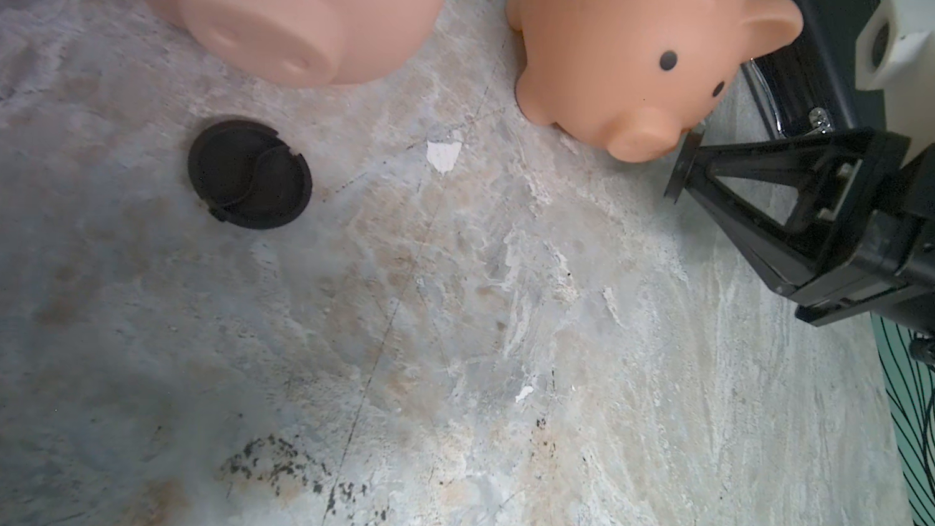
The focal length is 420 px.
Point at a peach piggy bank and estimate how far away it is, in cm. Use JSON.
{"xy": [642, 18], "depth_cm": 16.1}
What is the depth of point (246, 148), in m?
0.148
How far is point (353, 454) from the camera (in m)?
0.158
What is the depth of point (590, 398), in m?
0.232
